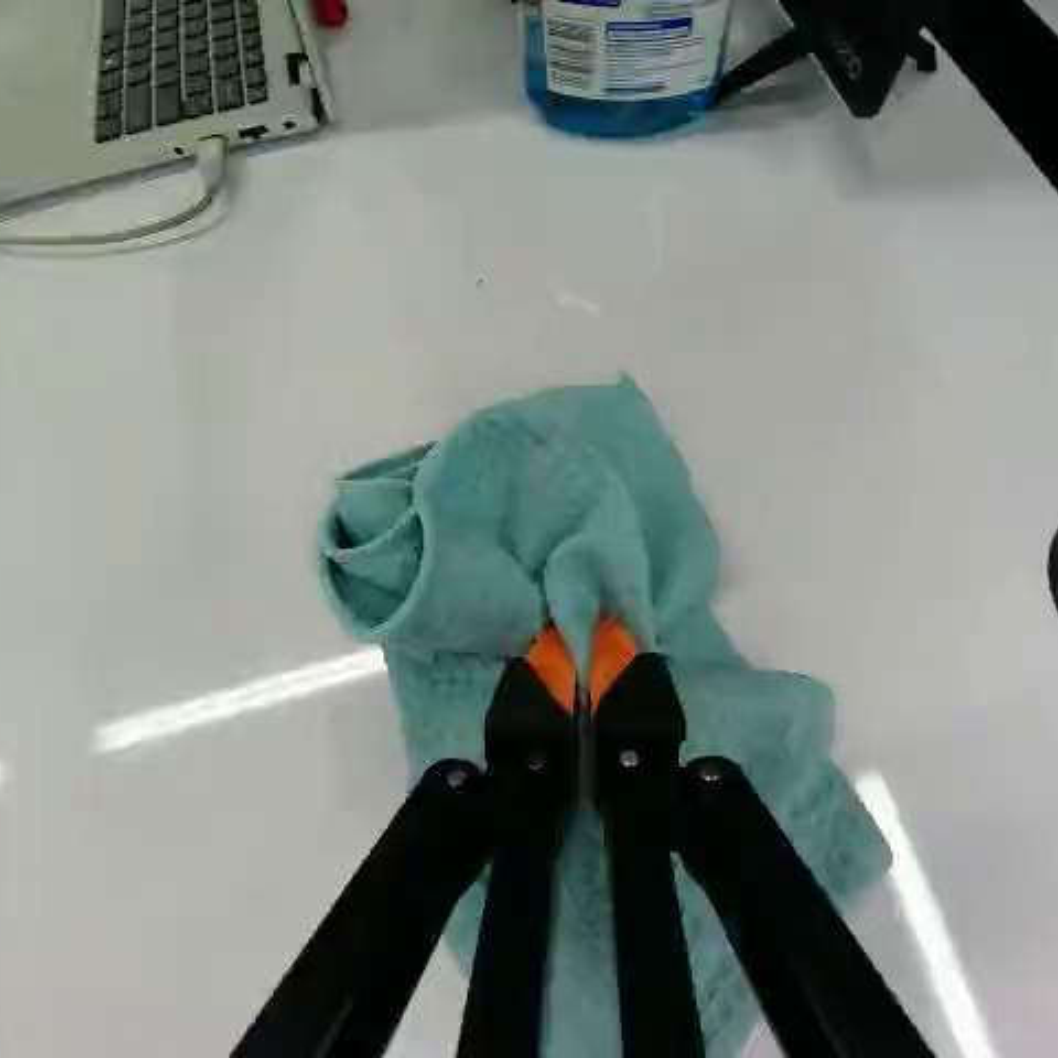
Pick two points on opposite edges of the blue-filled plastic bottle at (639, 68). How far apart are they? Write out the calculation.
Physical size ≈ 10.4 cm
Edges: (525, 68), (719, 68)
Size in pixels = 719 - 525 = 194 px
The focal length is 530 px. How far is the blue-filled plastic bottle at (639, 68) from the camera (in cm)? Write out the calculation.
Depth = focal length × physical size / size in pixels = 530 × 10.4 / 194 = 28.4 cm
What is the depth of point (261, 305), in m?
0.268
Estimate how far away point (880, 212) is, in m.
0.291
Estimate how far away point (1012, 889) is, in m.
0.193
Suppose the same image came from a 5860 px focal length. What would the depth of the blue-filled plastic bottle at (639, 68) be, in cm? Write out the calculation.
Depth = focal length × physical size / size in pixels = 5860 × 10.4 / 194 = 314.1 cm
